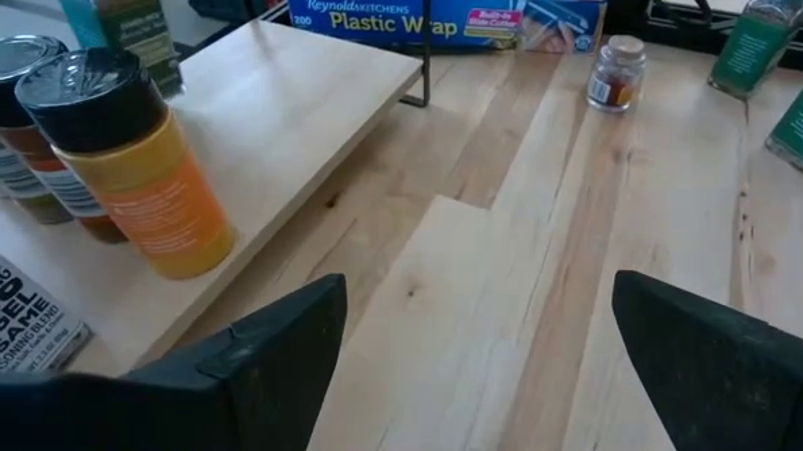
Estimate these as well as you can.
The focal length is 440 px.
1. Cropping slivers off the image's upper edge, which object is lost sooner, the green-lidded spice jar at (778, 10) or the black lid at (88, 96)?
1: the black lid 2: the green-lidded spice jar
2
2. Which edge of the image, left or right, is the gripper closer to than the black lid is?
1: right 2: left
1
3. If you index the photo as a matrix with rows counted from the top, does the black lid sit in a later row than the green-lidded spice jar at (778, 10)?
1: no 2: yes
2
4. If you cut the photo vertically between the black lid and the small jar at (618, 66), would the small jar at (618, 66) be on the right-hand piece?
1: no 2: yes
2
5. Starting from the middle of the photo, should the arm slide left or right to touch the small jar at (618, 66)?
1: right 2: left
1
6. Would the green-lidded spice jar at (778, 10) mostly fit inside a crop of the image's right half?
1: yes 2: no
1
